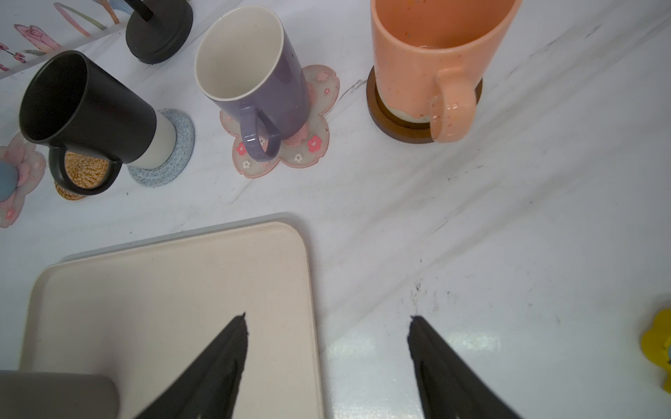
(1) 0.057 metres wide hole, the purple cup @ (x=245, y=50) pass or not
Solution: no
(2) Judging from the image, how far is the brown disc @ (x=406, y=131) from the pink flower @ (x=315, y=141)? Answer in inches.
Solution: 3.8 inches
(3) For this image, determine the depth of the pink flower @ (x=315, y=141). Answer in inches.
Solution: 10.3 inches
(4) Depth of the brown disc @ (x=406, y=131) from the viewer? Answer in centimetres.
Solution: 22.9 centimetres
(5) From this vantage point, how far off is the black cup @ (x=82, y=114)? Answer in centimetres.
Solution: 20.8 centimetres
